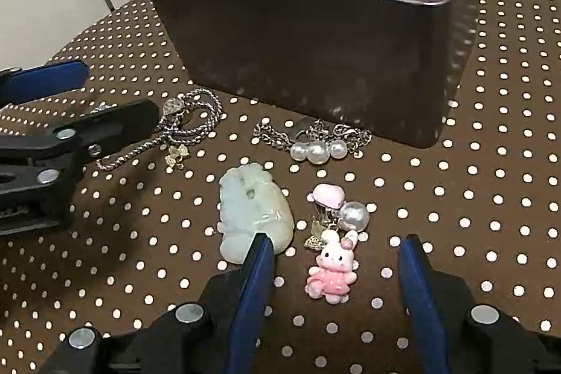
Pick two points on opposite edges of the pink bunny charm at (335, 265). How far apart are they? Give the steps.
Physical size ≈ 1.4 cm
Endpoints: (316, 259), (354, 271)
Apparent size = √((354 - 316)² + (271 - 259)²) = 40 px
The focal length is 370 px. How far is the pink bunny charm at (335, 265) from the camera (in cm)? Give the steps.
Distance from the camera = focal length · physical size / apparent size = 370 · 1.4 / 40 = 12.9 cm
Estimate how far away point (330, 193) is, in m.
0.14
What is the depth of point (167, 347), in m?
0.06
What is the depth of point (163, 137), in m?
0.18
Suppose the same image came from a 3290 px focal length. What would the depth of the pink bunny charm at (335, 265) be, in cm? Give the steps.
Distance from the camera = focal length · physical size / apparent size = 3290 · 1.4 / 40 = 115.2 cm
